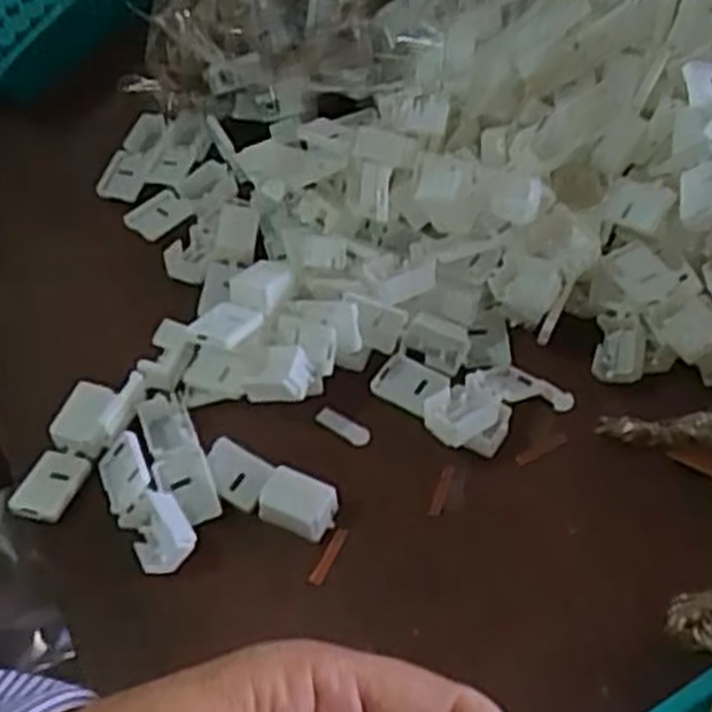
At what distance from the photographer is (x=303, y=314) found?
0.357 meters

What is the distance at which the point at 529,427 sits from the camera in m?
0.350

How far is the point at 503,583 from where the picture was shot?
313 mm

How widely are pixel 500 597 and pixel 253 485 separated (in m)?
0.098

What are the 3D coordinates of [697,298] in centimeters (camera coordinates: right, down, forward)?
(13.9, -2.3, 35.5)

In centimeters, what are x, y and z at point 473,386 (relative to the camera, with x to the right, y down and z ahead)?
(4.6, 1.2, 34.4)

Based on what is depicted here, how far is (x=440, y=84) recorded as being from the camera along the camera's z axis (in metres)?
0.397

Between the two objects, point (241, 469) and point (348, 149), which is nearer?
point (241, 469)

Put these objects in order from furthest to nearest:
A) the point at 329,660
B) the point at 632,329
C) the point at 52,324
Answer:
the point at 52,324 > the point at 632,329 > the point at 329,660

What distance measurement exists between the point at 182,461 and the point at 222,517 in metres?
0.027

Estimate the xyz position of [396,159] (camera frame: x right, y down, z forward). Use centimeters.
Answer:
(1.7, -8.4, 37.9)

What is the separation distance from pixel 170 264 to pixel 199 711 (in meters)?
0.233

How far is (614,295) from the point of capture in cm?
36.3

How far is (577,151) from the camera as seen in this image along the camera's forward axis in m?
0.370

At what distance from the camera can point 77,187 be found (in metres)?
0.548

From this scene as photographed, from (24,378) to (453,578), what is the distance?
1.578 feet

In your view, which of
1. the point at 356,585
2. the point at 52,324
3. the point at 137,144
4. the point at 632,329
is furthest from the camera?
the point at 52,324

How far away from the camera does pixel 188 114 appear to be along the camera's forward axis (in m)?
0.464

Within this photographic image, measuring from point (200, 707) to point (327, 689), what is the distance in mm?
32

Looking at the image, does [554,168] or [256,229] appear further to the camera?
[256,229]

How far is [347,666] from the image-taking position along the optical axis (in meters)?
0.233

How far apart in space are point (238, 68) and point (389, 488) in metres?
0.224
